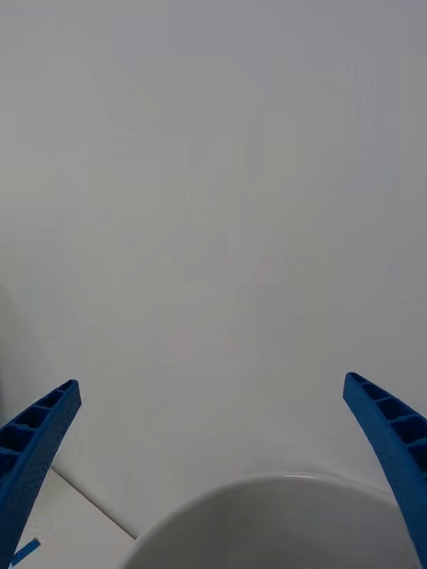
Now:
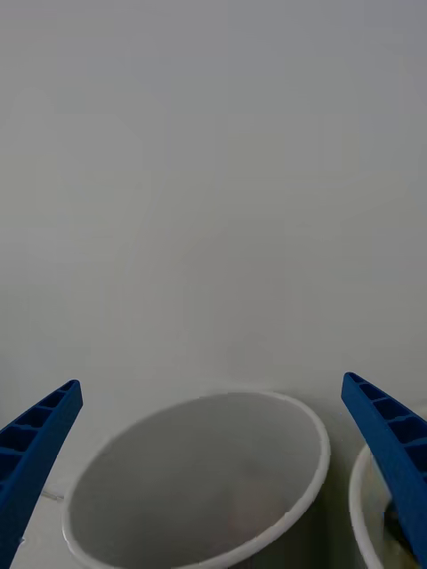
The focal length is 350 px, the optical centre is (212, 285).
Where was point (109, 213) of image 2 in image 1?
[176, 173]
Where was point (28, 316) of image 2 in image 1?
[63, 297]
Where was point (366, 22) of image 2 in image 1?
out of view
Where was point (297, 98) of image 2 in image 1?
out of view
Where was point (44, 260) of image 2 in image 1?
[84, 231]
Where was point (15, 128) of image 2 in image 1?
[53, 35]
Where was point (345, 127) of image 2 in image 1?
out of view
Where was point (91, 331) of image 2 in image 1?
[136, 336]
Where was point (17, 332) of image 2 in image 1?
[52, 313]
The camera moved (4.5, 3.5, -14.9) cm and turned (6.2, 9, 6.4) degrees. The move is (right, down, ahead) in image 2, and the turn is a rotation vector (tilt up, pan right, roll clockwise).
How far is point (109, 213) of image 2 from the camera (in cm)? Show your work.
Same point in image 1: (176, 173)
Lens distortion: small
Without the rotation = (176, 173) rotated by (-6.2, -9, -6.4) degrees = (111, 218)
Parallax in y = 218 - 213 = 5 px, too small to triangulate
Estimated depth: about 40.1 cm
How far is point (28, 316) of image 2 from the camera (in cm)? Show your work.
Same point in image 1: (63, 297)
Lens distortion: small
Without the rotation = (63, 297) rotated by (-6.2, -9, -6.4) degrees = (-5, 359)
Parallax in y = 359 - 316 = 43 px
Pixels from centre = 359 - 285 = 74 px
Depth = (focal length * move down - pixels from centre * move ahead) / parallax = (350 * 3.5 - 74 * (-14.9)) / 43 = (1225 - (-1102.6)) / 43 = 2327.6 / 43 = 54.1 cm
